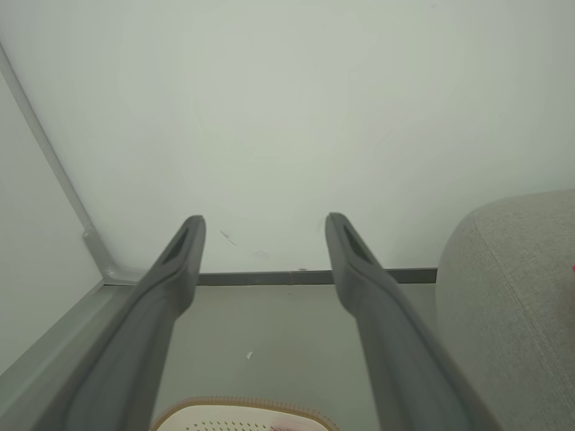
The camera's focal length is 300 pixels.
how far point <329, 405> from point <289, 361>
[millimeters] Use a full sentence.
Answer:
The distance separating point <329, 405> and point <289, 361> is roughly 116 millimetres.
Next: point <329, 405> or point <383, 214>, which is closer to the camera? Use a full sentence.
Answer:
In the depth comparison of point <329, 405> and point <383, 214>, the closer one is point <329, 405>.
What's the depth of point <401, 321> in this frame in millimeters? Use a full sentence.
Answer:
Point <401, 321> lies at roughly 72 millimetres from the camera.
